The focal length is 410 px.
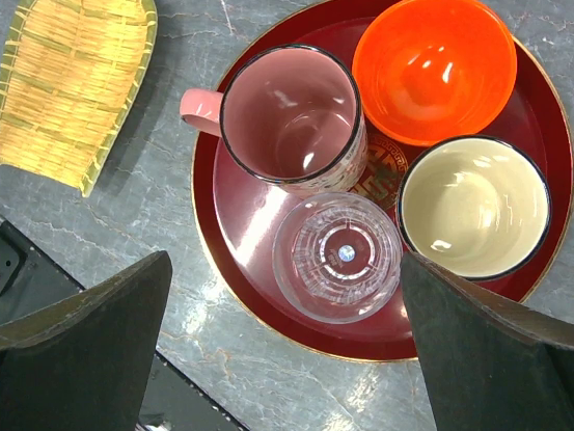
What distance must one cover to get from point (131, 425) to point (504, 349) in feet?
0.33

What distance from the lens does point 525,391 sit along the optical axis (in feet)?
0.24

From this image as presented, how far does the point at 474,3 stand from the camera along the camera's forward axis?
0.899 feet

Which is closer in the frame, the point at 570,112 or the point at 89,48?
the point at 570,112

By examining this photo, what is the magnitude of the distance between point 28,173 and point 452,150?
0.42 metres

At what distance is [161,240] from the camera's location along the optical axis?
0.39 meters

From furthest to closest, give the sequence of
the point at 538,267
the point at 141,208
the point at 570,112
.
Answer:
the point at 141,208
the point at 570,112
the point at 538,267

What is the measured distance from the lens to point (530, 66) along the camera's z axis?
11.80 inches

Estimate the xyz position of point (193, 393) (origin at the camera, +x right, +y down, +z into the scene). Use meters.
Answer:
(-0.085, 0.162, 0.373)

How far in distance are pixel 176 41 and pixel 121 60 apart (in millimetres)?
59

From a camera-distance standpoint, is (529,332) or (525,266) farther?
(525,266)

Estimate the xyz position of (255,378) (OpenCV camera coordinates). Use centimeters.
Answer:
(-2.8, 14.4, 36.2)

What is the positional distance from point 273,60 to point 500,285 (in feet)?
0.78

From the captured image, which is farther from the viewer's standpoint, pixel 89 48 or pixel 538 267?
pixel 89 48

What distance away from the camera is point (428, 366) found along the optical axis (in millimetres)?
122

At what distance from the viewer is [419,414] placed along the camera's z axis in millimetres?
329

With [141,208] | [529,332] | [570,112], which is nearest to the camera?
[529,332]

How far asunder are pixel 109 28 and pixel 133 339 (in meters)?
0.39

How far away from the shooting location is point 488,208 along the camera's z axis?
310mm

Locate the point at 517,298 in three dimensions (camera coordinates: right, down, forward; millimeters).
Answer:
(168, 60, 294)

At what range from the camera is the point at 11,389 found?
2.60 inches

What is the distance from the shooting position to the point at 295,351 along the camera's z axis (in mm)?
355

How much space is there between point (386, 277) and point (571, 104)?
0.21 metres
